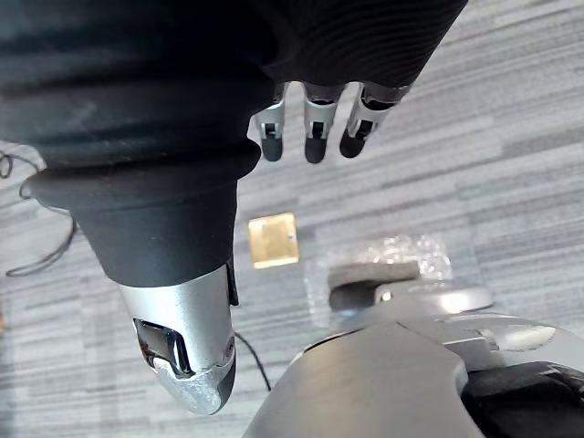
- proximity winner the surface at (480,104) vs the surface at (284,386): The surface at (284,386)
- proximity winner the surface at (448,88) vs the surface at (91,352): The surface at (448,88)
- Euclidean the surface at (291,292)–the surface at (284,386): 0.51 meters
- measured depth of the surface at (92,416): 0.69 meters
- the surface at (291,292) observed depth: 0.61 meters
- sensor-to-surface at (243,319) distance: 0.63 meters
